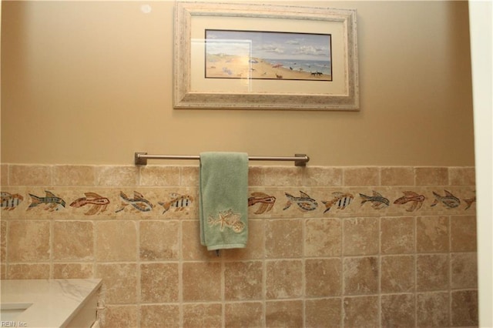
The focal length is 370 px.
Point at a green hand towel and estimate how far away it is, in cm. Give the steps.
Position in the image: (223, 200)
Endpoints: (223, 152), (223, 248)
Size in pixels = 248 - 152 = 96 px
Physical size ≈ 33.9 cm
Depth = focal length · physical size / size in pixels = 370 · 33.9 / 96 = 130.7 cm
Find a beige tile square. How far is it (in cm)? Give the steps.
Position in the image: (116, 175)
Endpoints: (95, 175), (138, 175)
Size in pixels = 138 - 95 = 43 px
Physical size ≈ 15.4 cm
Depth = focal length · physical size / size in pixels = 370 · 15.4 / 43 = 132.5 cm
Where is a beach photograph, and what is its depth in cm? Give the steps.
Position in the image: (268, 56)
Endpoints: (206, 53), (330, 58)
Size in pixels = √((330 - 206)² + (58 - 53)²) = 124 px
Physical size ≈ 47.4 cm
Depth = focal length · physical size / size in pixels = 370 · 47.4 / 124 = 141.4 cm
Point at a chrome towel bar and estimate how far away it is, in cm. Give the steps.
Position in the image: (281, 158)
Endpoints: (135, 157), (309, 158)
Size in pixels = √((309 - 135)² + (158 - 157)²) = 174 px
Physical size ≈ 64.2 cm
Depth = focal length · physical size / size in pixels = 370 · 64.2 / 174 = 136.5 cm
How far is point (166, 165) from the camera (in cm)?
136.9
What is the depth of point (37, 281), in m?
1.296
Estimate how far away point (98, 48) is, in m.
1.379
